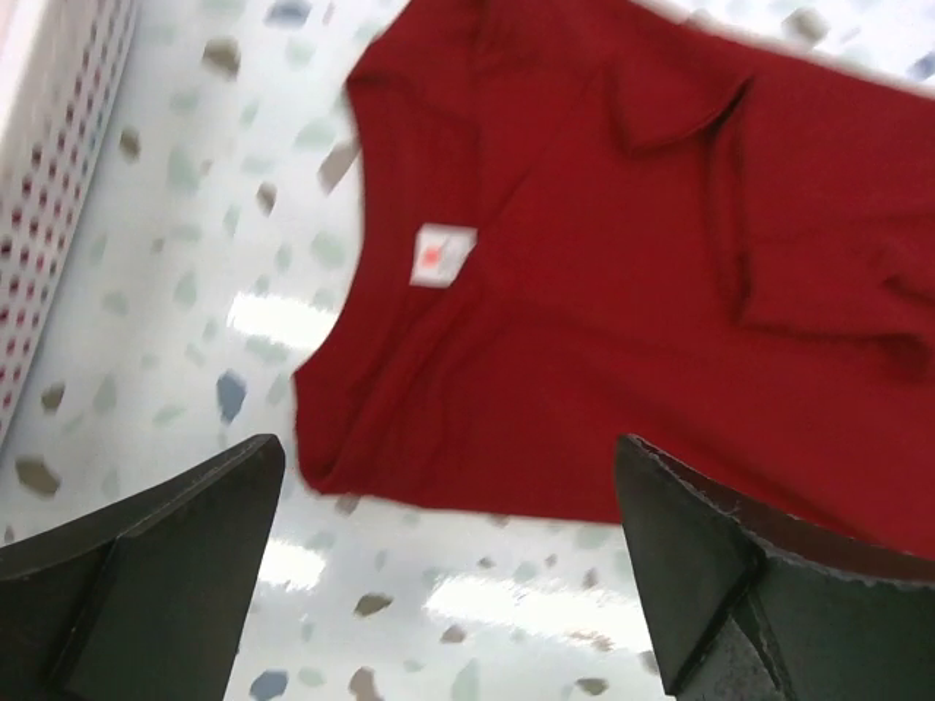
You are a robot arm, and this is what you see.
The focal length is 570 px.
**Question:** Identify the small white rectangular label and give its position relative to the camera as x, y, z in centimeters, using the axes x right, y up, z backward.
**Answer:** (-1.5, 5.0, -26.2)

